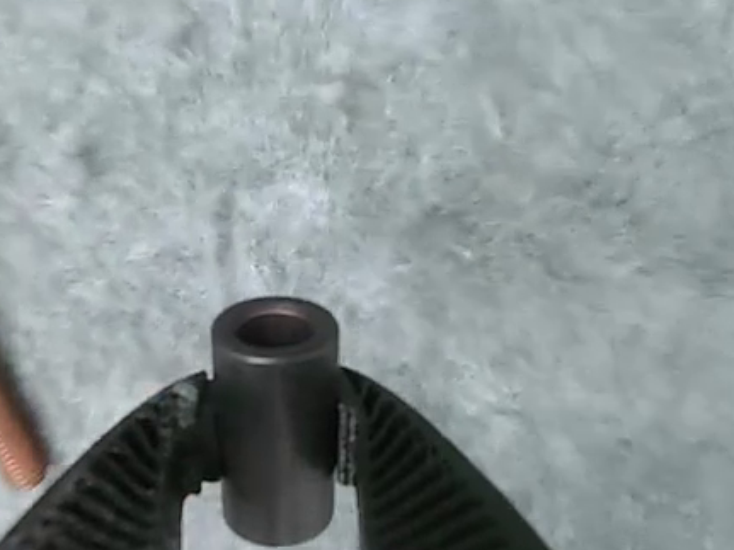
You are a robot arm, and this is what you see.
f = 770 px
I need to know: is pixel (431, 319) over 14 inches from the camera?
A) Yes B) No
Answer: B
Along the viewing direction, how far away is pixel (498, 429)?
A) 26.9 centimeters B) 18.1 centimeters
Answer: B
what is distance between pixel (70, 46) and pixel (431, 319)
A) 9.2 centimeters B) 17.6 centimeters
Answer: A
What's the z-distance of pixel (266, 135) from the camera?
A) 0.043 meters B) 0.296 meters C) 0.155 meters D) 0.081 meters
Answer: C
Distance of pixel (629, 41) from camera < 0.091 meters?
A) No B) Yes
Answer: A
